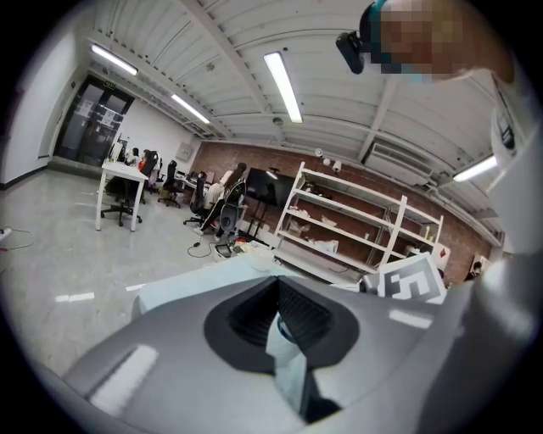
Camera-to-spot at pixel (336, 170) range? The depth is 2.21 metres.
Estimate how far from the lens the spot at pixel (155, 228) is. About 1.60 metres from the camera.
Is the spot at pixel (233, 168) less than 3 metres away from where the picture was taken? nope
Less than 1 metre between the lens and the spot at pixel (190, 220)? nope
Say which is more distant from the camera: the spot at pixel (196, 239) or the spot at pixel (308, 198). The spot at pixel (308, 198), I'd say.
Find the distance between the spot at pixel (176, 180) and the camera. It's roughly 3.16 metres from the lens.
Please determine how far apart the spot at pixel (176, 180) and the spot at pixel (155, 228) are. Approximately 2.21 metres.
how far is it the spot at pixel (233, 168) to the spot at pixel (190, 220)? 2.12 metres
